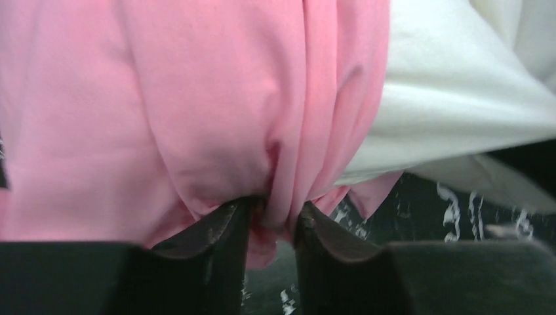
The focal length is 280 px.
Input: Distance of pixel 189,91 from the lens? Use inches. Round it.
Output: Looks like 4 in.
Input: is pixel 145,91 closer than 1.9 in to the camera
Output: Nope
Input: What's the z-distance of pixel 271,97 from the camera? Use inches. Round it.
Output: Maybe 4 in.
Input: What is the distance between the camera and the pillowcase at 217,118? Use inches. Round it.
Output: 4 in.
Input: Checking: how far is pixel 301,208 from my camera right now? Use inches. Round it.
Output: Close to 4 in.
Input: Depth to pixel 359,79, please. Use inches. Round it.
Output: Roughly 4 in from the viewpoint.
Input: From the camera, how far is pixel 455,126? Use inches. Round it.
Output: It's roughly 5 in from the lens.
